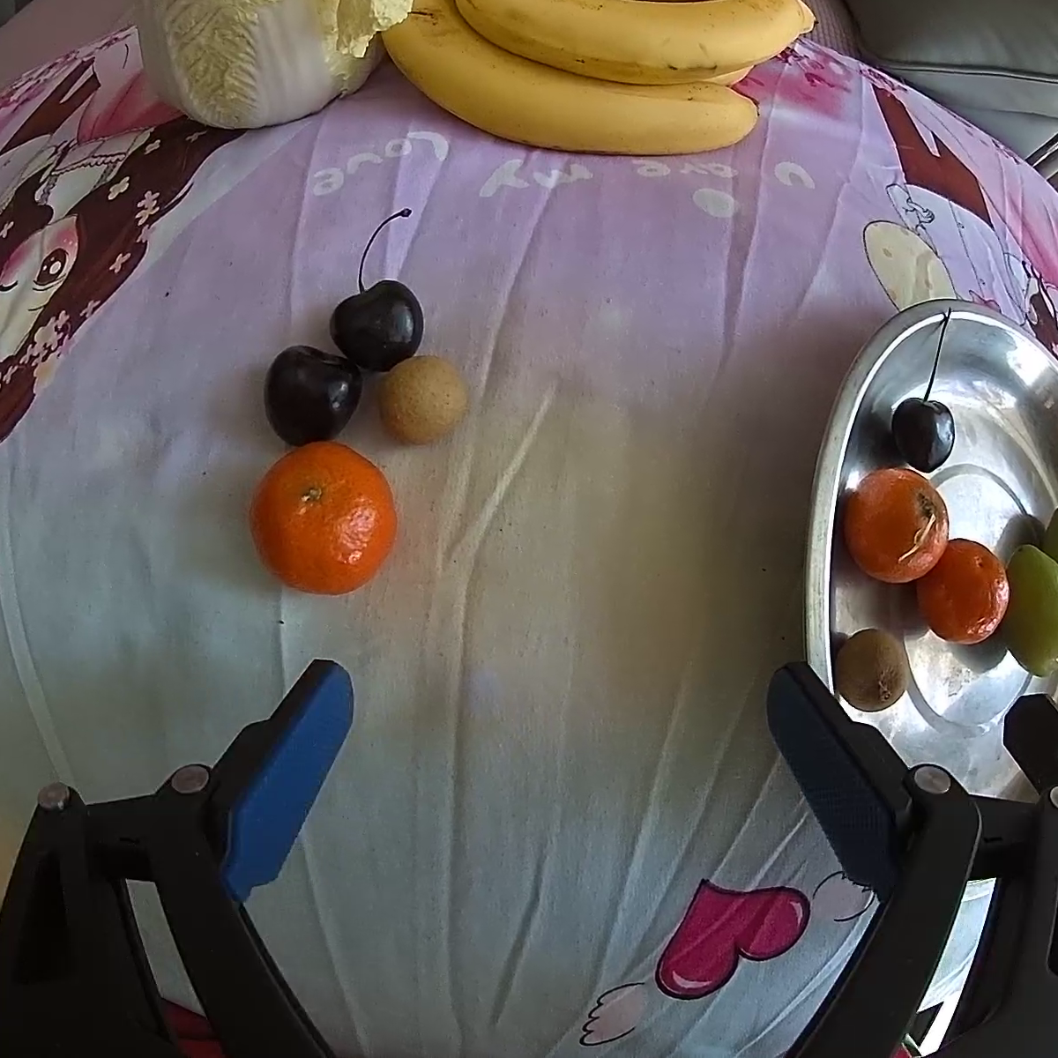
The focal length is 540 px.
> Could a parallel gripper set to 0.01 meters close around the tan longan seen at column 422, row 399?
No
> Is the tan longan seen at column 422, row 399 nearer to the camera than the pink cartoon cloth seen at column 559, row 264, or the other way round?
The tan longan
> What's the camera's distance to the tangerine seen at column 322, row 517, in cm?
12.3 centimeters
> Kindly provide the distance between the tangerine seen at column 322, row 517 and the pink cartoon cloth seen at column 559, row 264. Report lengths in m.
0.116 meters
